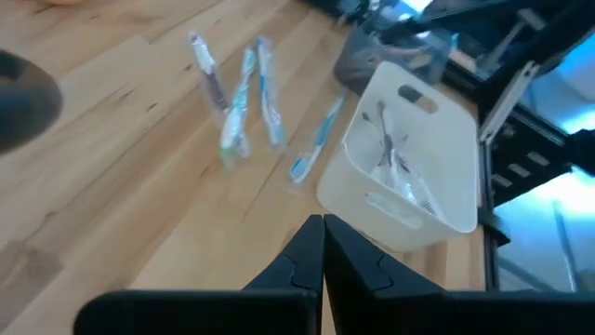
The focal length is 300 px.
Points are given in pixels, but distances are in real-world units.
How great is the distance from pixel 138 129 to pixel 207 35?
18.3 centimetres

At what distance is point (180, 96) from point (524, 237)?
2.149 meters

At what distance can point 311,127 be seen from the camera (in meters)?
0.376

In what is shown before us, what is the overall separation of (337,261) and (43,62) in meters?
0.352

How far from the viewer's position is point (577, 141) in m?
0.593

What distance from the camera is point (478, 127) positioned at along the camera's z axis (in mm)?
541

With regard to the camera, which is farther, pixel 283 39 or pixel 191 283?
pixel 283 39

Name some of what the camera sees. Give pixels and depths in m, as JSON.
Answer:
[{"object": "white tray", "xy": [446, 121], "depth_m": 0.386}]

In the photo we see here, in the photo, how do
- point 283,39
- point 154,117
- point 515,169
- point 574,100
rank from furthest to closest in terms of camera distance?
1. point 574,100
2. point 515,169
3. point 283,39
4. point 154,117

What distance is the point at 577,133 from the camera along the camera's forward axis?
23.97 inches

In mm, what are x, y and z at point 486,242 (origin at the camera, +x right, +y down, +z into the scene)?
(239, 92, 382)

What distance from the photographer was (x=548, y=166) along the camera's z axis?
60.5 centimetres

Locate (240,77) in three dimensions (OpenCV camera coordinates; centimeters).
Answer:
(-7.4, -11.6, 37.7)

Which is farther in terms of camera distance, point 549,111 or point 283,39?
point 549,111

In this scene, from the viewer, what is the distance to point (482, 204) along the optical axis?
1.388 feet

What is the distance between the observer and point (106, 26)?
1.119ft

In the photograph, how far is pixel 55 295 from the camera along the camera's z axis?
0.197 metres

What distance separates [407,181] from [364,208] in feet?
0.210
